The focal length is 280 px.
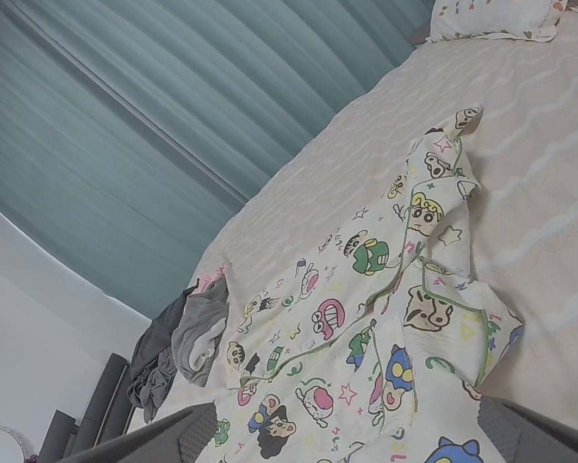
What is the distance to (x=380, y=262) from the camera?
0.326 m

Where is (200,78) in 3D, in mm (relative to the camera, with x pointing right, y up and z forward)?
(-503, 844, 1476)

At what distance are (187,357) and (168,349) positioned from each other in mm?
314

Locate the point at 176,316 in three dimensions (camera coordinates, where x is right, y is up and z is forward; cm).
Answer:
(-38.1, -27.3, 89.8)

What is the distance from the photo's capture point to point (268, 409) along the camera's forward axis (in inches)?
12.61

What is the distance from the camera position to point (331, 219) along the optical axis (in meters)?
0.539

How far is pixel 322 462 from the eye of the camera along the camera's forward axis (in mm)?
213

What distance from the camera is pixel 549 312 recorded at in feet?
0.476

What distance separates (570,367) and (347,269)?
28.6 centimetres

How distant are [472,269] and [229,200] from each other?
5.683ft

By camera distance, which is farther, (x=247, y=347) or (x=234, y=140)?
(x=234, y=140)

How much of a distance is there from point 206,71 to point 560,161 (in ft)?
5.429

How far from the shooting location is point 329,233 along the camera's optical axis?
514 mm

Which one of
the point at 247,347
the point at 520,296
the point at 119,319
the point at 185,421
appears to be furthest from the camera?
the point at 119,319

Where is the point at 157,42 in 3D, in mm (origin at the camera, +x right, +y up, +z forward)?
(-748, 1036, 1370)

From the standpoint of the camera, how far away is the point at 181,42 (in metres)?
1.373

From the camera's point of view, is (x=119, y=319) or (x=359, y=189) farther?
(x=119, y=319)

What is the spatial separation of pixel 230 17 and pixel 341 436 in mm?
1727

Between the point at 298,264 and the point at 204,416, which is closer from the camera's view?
the point at 204,416

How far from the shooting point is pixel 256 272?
0.700 metres

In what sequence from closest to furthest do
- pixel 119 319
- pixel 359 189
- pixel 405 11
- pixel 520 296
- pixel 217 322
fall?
1. pixel 520 296
2. pixel 359 189
3. pixel 217 322
4. pixel 405 11
5. pixel 119 319

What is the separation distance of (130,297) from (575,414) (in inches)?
112.62

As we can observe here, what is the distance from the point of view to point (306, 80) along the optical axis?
1.448 m
